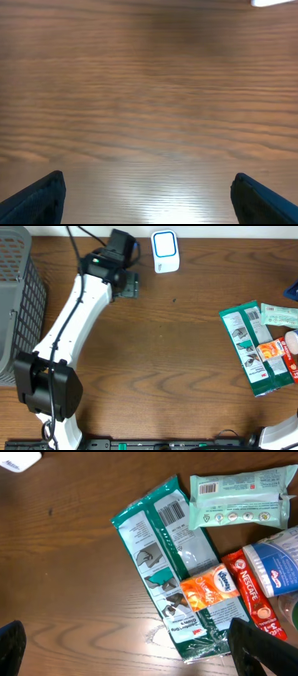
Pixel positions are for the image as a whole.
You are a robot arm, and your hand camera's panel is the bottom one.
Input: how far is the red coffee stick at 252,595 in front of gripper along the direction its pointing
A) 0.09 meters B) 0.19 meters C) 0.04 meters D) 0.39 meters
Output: B)
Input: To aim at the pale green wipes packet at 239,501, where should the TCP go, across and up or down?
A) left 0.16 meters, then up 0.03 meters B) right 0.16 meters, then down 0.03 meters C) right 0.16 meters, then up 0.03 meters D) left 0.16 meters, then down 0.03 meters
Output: C)
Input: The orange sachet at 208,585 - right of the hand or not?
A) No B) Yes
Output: B)
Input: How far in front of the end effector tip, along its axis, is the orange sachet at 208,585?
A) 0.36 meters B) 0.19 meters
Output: B)
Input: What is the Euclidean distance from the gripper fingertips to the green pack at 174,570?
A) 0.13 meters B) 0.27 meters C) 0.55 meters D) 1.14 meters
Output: B)
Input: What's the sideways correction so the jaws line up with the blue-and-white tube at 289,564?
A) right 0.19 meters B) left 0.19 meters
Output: A)
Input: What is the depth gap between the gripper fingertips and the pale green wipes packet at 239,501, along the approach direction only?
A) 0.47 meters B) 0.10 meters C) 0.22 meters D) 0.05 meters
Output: C)
